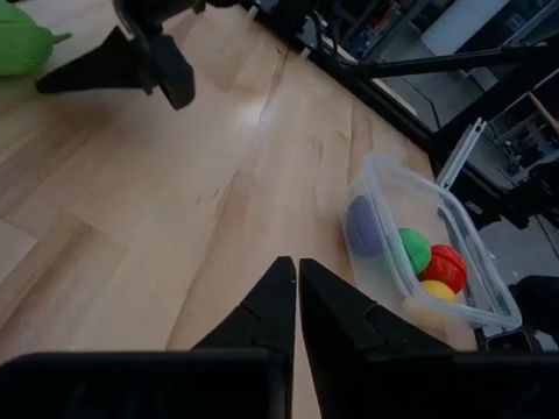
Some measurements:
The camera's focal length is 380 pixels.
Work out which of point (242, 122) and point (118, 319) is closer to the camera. point (118, 319)
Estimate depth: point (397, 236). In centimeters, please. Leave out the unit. 32
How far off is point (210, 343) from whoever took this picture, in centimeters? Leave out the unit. 6
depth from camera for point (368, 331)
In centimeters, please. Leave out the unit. 6
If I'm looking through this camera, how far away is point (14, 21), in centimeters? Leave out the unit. 24
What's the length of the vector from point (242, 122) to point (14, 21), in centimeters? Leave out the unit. 22
